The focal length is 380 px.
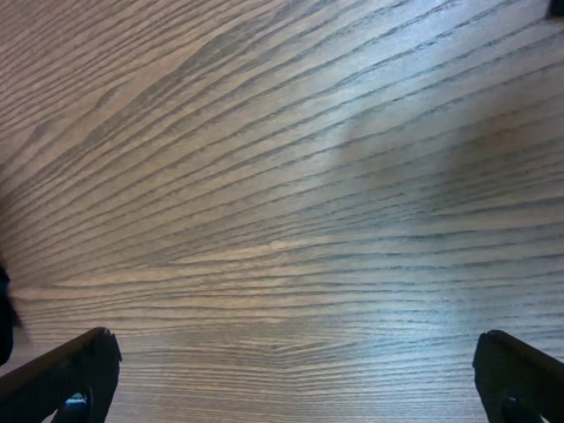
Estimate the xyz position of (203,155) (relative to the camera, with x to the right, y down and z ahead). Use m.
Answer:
(-0.047, -0.034, 0.232)

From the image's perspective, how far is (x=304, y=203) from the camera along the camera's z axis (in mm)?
216

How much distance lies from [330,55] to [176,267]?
175mm

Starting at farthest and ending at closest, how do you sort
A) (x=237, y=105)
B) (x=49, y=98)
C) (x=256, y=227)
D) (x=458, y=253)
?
(x=49, y=98)
(x=256, y=227)
(x=237, y=105)
(x=458, y=253)

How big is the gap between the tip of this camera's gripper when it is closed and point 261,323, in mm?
170

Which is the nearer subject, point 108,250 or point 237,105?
point 237,105

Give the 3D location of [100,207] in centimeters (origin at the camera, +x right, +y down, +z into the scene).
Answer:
(-13.2, -0.3, 28.2)

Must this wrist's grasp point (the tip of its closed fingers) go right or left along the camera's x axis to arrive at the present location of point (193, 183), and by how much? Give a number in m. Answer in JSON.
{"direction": "left", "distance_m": 0.059}

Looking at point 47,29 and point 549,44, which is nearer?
point 549,44

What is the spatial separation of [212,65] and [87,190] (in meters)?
0.141

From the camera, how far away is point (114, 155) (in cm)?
26.0

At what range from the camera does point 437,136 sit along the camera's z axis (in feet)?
0.581

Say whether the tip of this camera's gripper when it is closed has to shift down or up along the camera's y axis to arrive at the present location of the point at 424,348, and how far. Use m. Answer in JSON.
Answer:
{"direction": "down", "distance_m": 0.045}

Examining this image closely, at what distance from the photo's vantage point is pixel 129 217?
274mm

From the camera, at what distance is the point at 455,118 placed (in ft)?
0.562

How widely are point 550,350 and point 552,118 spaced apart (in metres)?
0.118

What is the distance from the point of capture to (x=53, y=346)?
1.218 ft

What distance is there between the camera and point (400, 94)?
0.582 feet

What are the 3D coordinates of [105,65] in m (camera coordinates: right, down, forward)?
(-0.109, -0.090, 0.238)

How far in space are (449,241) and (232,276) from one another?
137 millimetres

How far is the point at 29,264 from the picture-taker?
0.341 meters

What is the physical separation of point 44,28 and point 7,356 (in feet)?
1.027

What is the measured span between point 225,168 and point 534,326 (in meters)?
0.187

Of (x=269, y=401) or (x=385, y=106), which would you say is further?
(x=269, y=401)

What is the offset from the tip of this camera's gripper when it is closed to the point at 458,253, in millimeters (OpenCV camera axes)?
(87, -13, 96)

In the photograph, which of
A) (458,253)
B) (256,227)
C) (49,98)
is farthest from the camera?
(49,98)

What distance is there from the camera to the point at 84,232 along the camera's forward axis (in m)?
0.298
